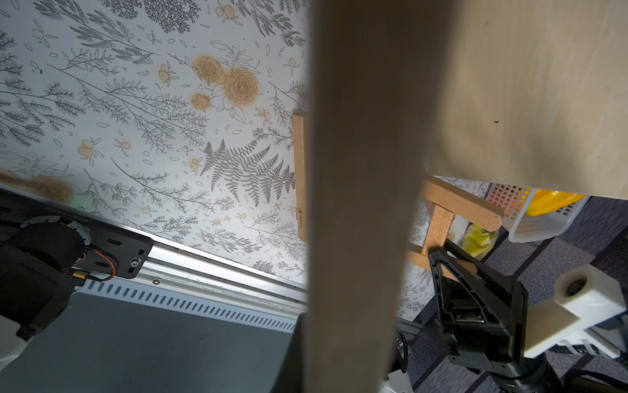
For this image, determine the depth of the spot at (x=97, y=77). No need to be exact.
about 251 mm
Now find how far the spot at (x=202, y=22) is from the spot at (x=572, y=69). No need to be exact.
about 406 mm
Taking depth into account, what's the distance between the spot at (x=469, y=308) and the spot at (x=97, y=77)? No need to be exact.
about 469 mm
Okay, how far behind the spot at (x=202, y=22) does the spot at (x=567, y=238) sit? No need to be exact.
about 327 mm
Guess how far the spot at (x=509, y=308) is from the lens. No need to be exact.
about 215 mm
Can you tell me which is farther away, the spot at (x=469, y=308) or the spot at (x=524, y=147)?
the spot at (x=524, y=147)
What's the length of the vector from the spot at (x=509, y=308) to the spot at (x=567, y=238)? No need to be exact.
about 612 mm
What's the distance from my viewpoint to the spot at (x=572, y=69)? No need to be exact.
about 225 mm
